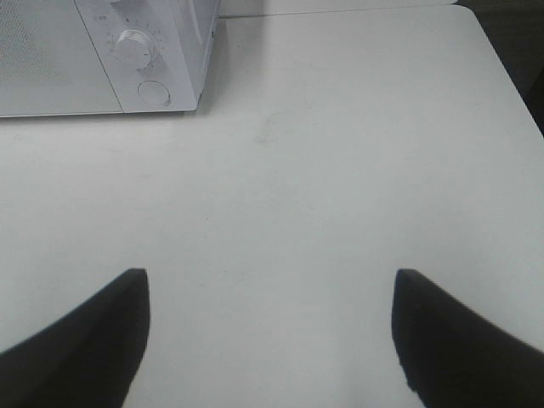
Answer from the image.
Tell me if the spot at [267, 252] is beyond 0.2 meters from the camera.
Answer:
Yes.
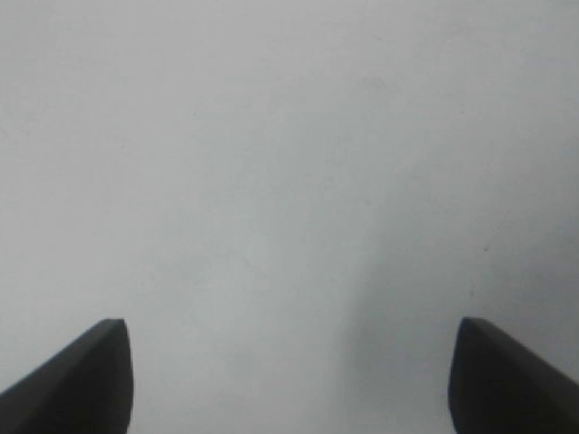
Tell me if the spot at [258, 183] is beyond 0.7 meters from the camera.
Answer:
No.
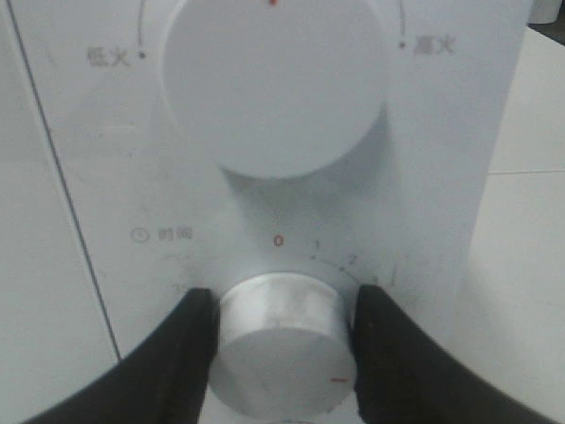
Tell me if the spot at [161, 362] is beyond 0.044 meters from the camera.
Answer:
Yes.
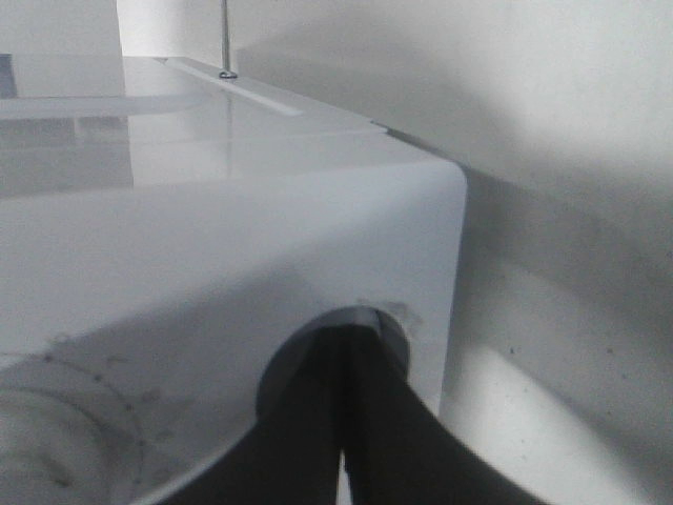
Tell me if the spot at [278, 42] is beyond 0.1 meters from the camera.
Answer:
Yes.
